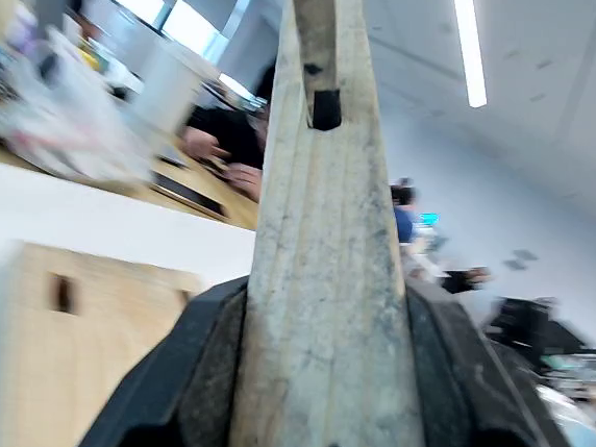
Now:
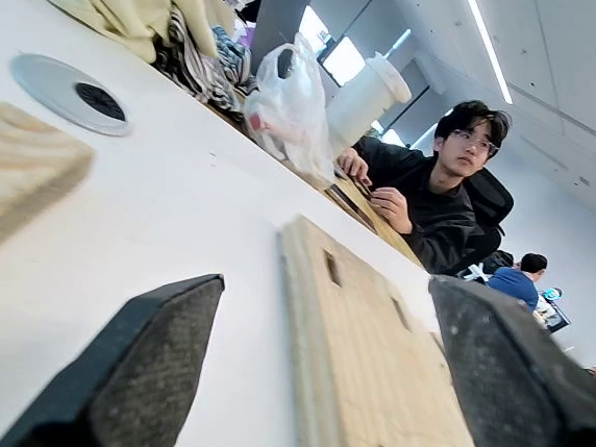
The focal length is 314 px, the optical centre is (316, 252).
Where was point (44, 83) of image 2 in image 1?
out of view
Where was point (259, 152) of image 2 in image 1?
[25, 179]
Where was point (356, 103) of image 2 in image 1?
[162, 90]
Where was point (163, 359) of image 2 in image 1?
on the gripper
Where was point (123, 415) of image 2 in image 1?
on the gripper
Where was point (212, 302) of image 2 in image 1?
on the gripper
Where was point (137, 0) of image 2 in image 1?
out of view
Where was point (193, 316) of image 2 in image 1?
on the gripper
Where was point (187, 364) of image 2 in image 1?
on the gripper
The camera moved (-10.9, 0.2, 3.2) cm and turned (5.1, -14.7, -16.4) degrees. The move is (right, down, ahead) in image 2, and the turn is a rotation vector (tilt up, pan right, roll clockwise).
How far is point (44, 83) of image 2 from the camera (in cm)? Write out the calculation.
Match in image 1: out of view, so can't triangulate
Estimated depth ≈ 16.0 cm
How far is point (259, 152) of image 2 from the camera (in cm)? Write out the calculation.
Match in image 1: (25, 179)
Lens distortion: small
With the camera's turn undone = (25, 179) rotated by (-5.1, 14.7, 16.4) degrees = (173, 163)
Shift in x = 173 - 259 = -86 px
Pixels from centre = 173 - 316 = -143 px
Depth = (focal length × move right - pixels from centre × move ahead) / shift = (314 × (-10.9) - (-143) × 3.2) / (-86) = (-3422.6 - (-457.6)) / (-86) = -2965 / (-86) = 34.5 cm
